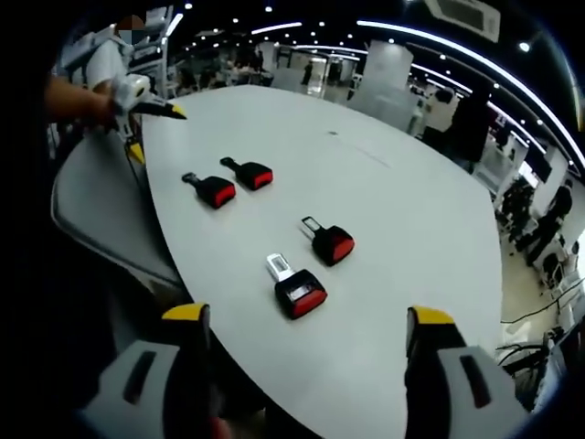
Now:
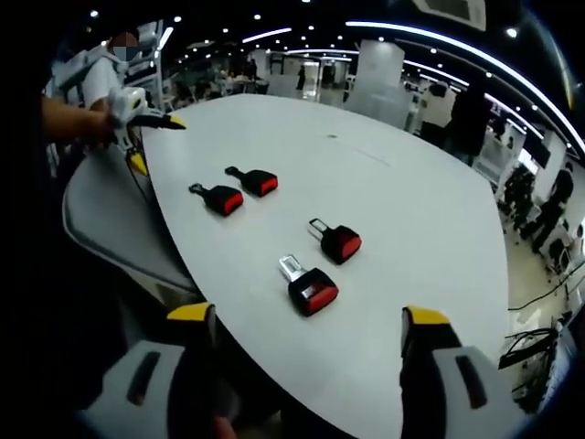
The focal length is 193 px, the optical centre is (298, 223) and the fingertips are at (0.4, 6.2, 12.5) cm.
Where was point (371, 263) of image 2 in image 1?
[362, 267]
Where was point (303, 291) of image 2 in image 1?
[289, 293]
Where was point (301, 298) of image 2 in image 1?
[287, 301]
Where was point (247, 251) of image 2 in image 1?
[235, 247]
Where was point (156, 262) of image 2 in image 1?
[143, 253]
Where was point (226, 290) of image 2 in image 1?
[211, 286]
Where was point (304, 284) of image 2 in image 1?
[292, 286]
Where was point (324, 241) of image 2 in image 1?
[316, 241]
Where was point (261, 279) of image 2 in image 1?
[248, 277]
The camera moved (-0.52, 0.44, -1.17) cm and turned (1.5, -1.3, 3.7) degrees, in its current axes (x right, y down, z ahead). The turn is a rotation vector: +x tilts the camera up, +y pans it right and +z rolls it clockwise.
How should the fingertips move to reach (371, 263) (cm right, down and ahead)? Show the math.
Same point in image 1: (362, 267)
Lens distortion: small
With the camera's turn undone = (362, 267) rotated by (-1.5, 1.3, -3.7) degrees = (370, 268)
Parallax in y = 268 - 263 = 5 px, too small to triangulate
Depth ~ 27.9 cm
Right of the camera ~ 11.3 cm
Down from the camera ~ 6.3 cm
Offset = (right, down, depth) - fingertips = (11.3, 6.3, 27.9) - (0.4, 6.2, 12.5) = (10.9, 0.1, 15.4) cm
Between the fingers? no
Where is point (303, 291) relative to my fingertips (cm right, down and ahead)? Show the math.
Same point in image 1: (289, 293)
Lens distortion: small
With the camera's turn undone = (289, 293) rotated by (-1.5, 1.3, -3.7) degrees = (298, 299)
Parallax in y = 299 - 291 = 8 px, too small to triangulate
Depth ~ 21.6 cm
Right of the camera ~ 0.6 cm
Down from the camera ~ 8.0 cm
Offset = (right, down, depth) - fingertips = (0.6, 8.0, 21.6) - (0.4, 6.2, 12.5) = (0.2, 1.8, 9.1) cm
Between the fingers? no
